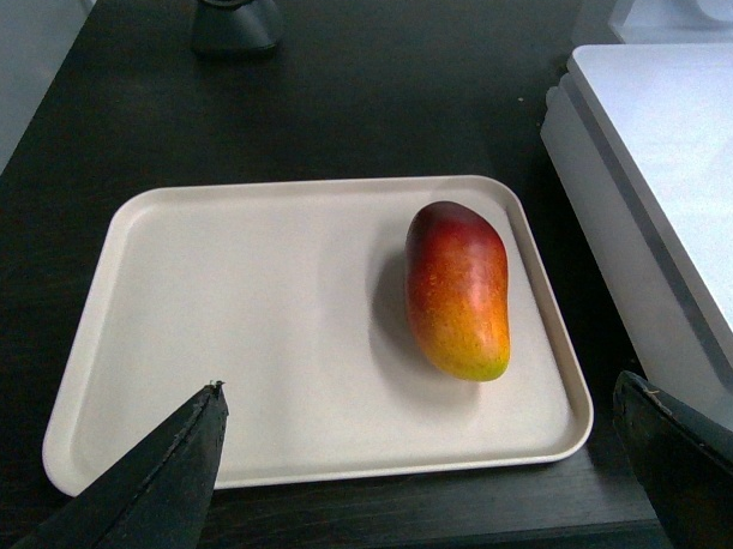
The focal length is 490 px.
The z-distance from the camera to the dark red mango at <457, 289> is 26.1 cm.
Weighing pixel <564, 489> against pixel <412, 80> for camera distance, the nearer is pixel <564, 489>.
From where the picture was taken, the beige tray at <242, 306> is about 32.1 cm away.
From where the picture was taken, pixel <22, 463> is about 26.3 cm away.
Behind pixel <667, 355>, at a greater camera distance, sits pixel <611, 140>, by 4.6 cm.
